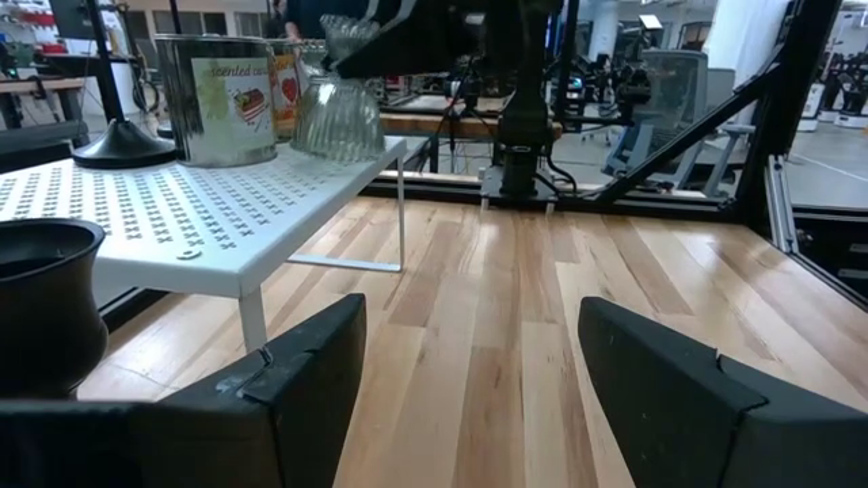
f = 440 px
Taking the gripper as zero, is the black candlestick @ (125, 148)'s sideways error toward the camera's right or left? -> Left.
Would a rule saying the gripper must be to the left of the black candlestick, in the camera's view, be satisfied? -> No.
